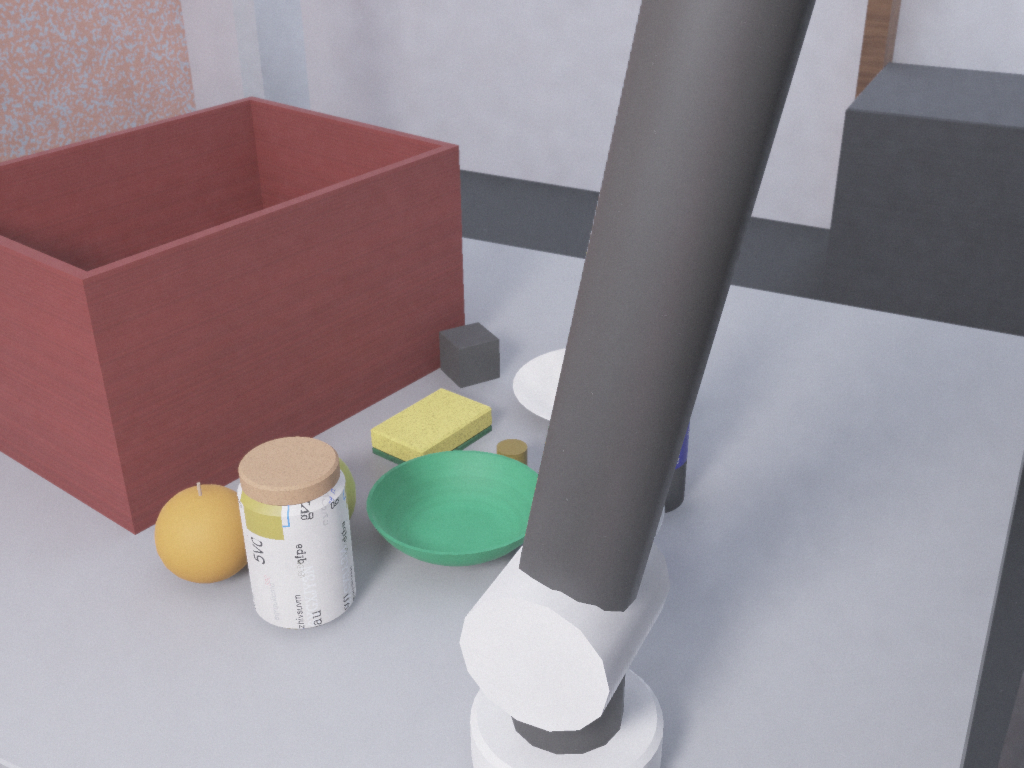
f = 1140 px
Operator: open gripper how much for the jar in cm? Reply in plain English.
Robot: roughly 7.1cm
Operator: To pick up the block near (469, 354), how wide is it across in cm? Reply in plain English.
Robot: That'd be about 6.1cm.
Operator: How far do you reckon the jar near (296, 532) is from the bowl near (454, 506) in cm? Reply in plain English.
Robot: Straight line: 19.6cm.
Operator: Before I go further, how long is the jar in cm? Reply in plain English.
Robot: I'd say 13.4cm.
